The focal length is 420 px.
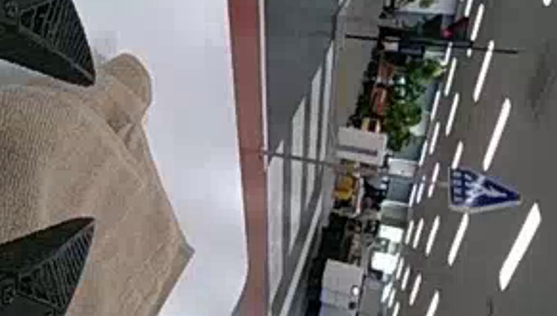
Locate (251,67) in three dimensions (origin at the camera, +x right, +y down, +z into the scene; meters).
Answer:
(-0.209, -0.682, 3.128)

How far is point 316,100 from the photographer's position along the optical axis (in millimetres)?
5850

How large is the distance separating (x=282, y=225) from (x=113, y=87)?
4921mm

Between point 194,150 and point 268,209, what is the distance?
3936 millimetres

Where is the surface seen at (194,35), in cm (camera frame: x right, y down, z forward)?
(-9.2, -13.4, 44.3)

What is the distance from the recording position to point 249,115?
3298 millimetres

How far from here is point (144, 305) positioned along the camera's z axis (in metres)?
0.416

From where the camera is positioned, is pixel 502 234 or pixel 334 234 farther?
pixel 334 234

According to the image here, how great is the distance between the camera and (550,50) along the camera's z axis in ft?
17.007

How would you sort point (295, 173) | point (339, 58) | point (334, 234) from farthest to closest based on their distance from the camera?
point (334, 234)
point (339, 58)
point (295, 173)

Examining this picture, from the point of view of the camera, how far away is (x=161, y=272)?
43.8 cm

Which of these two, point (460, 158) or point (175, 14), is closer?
point (175, 14)

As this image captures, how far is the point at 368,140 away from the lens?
784.8 centimetres

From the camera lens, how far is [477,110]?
27.910ft

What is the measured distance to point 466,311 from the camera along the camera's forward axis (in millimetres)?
6759

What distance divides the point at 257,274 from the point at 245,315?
432 millimetres

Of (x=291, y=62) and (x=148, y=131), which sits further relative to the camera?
(x=291, y=62)

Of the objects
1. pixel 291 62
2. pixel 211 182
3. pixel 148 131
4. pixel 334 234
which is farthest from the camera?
pixel 334 234

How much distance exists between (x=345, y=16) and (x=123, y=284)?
22.486ft

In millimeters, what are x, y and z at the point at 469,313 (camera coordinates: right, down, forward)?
(2867, 2341, 6517)

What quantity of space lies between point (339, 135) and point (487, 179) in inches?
186.72

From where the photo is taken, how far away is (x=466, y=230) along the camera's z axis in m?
7.583

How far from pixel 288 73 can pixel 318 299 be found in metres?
5.622
